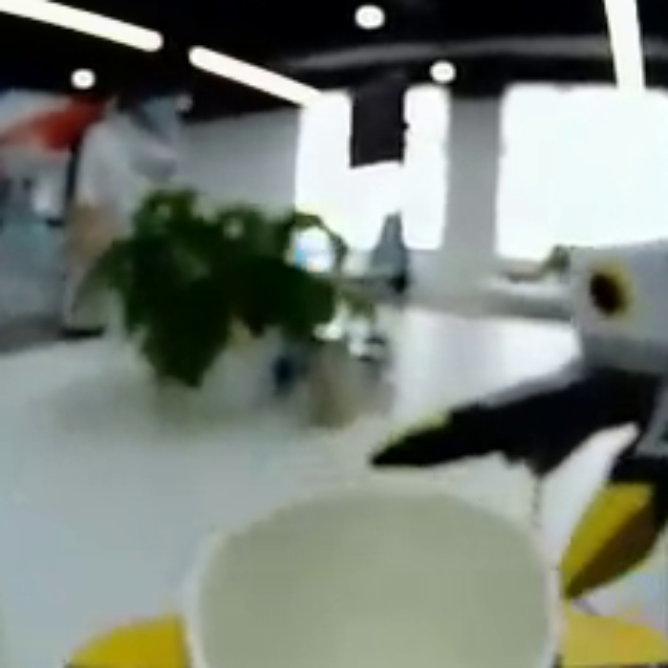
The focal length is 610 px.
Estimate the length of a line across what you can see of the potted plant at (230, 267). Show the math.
Real size ≈ 30.4 cm
Edge pixels: (121, 312), (328, 229)
Size in pixels = sqrt((328 - 121)^2 + (312 - 229)^2) = 223 px
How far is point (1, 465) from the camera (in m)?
0.583
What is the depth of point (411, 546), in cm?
11.7
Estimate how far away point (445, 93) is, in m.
5.537
